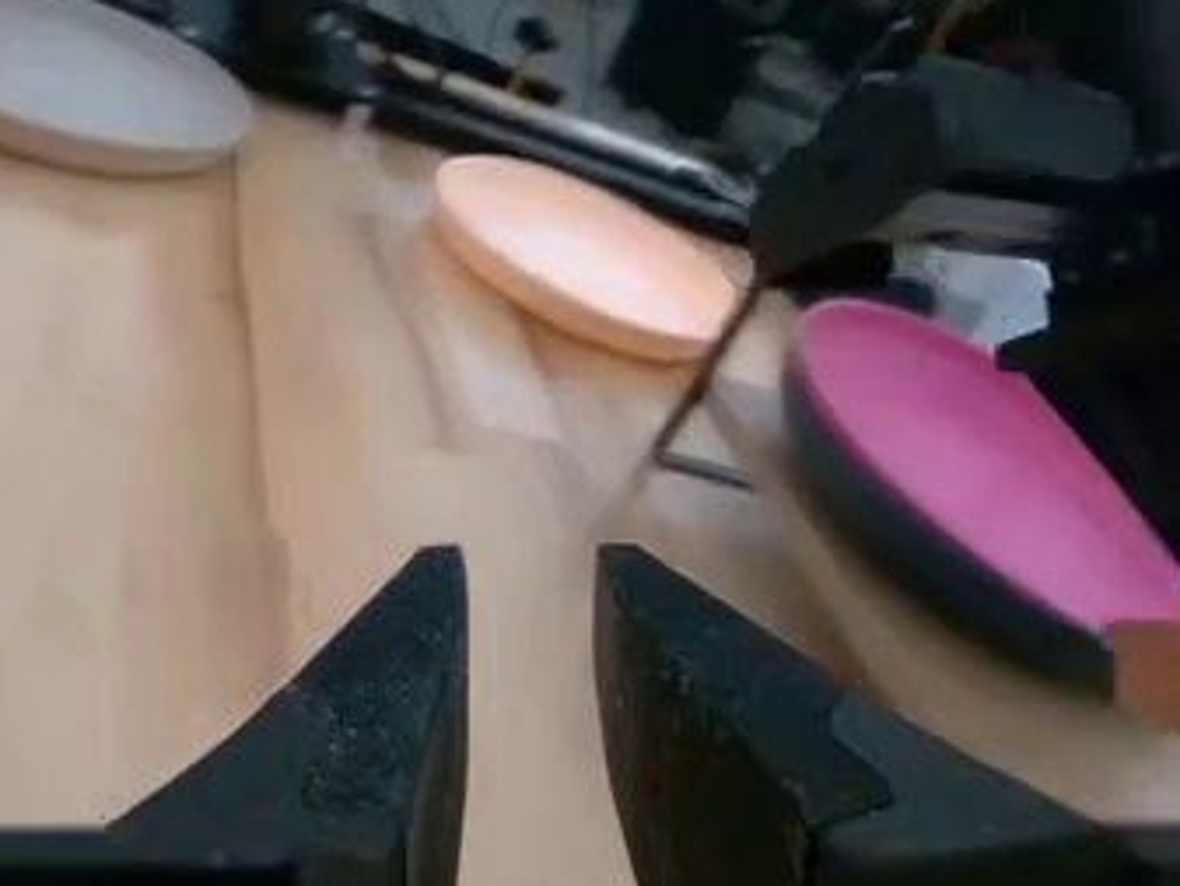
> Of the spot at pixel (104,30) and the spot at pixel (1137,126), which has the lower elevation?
The spot at pixel (104,30)
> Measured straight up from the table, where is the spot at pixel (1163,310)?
18.8 centimetres
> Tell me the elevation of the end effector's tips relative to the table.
15.7 centimetres
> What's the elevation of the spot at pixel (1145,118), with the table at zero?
21.3 centimetres
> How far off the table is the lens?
21.8 centimetres
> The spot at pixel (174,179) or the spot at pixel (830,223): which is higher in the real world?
The spot at pixel (830,223)
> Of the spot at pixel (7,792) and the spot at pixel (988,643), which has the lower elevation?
The spot at pixel (7,792)
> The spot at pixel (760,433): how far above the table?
5.0 centimetres
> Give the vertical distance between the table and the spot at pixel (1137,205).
20.0 centimetres
